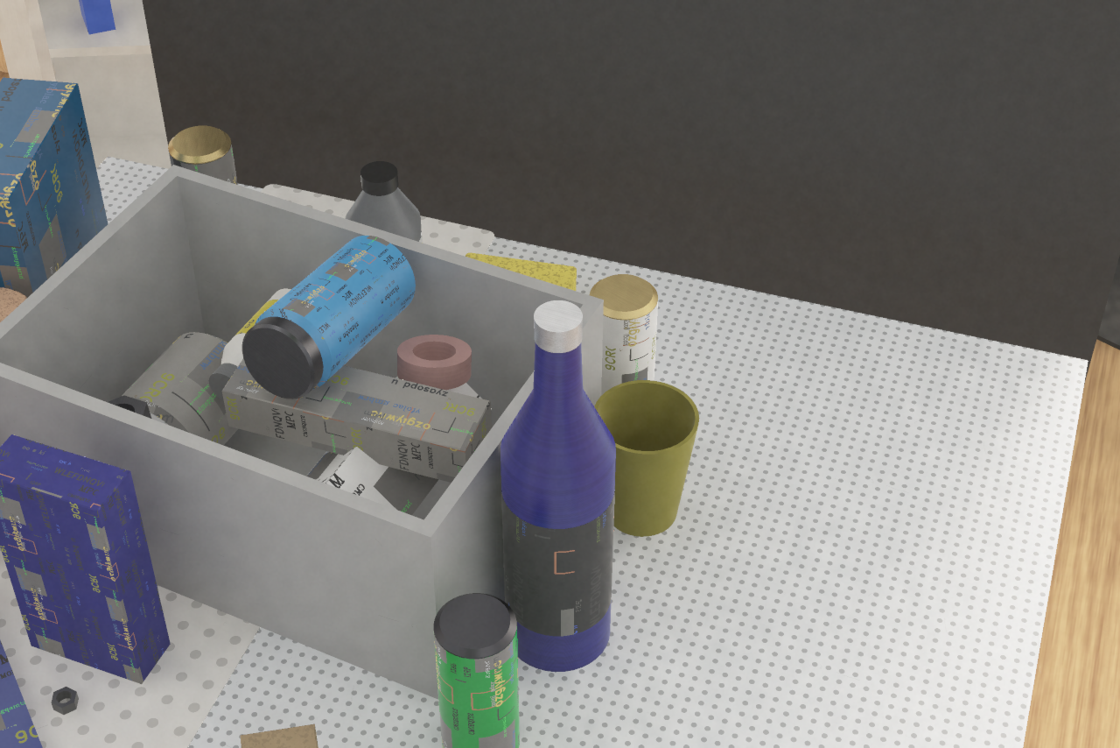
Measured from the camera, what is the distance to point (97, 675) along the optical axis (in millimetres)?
1267

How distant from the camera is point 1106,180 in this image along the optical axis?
5.051 feet

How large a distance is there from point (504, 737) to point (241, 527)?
23.1 cm

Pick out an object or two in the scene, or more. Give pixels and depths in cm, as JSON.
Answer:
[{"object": "cup", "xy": [648, 473], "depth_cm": 130.6}]

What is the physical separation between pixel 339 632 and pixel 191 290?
1.234 feet

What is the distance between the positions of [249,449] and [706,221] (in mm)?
520

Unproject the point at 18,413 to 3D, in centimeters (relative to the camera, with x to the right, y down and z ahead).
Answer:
(-38.4, 2.8, 126.6)

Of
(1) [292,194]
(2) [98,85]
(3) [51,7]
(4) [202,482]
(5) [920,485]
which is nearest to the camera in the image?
(4) [202,482]

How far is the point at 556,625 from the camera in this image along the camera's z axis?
123.6cm

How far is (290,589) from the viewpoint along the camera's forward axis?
1250 mm

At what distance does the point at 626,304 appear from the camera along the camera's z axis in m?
1.360

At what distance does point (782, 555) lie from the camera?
1352 mm

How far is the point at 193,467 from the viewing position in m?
1.208

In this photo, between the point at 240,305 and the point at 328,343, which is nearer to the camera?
the point at 328,343

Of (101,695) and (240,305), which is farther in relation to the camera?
(240,305)

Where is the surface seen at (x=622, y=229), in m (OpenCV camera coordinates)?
(0.061, -0.141, 1.747)

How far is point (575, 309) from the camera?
43.27 inches

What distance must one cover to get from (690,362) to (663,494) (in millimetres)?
210
